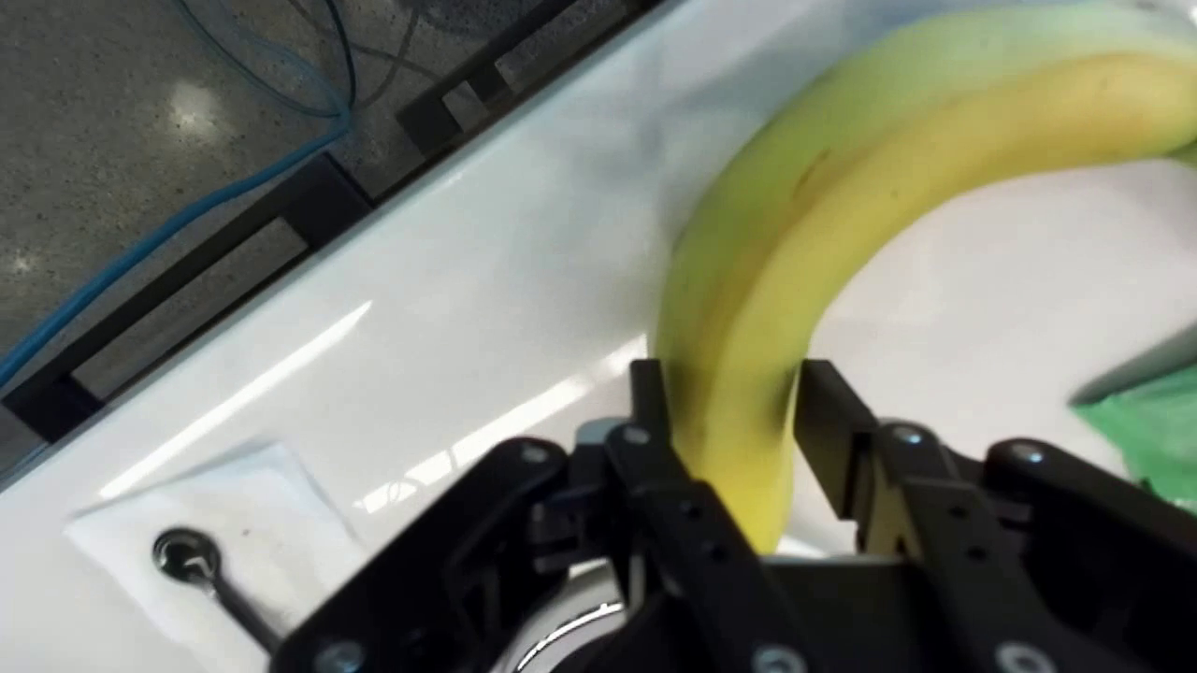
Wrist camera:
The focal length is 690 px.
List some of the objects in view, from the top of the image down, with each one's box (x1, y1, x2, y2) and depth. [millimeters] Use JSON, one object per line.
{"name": "green plastic bag", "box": [1074, 365, 1197, 514], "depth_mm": 194}
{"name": "white napkin", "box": [65, 445, 365, 673], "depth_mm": 229}
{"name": "black spoon", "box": [152, 528, 281, 653], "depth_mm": 226}

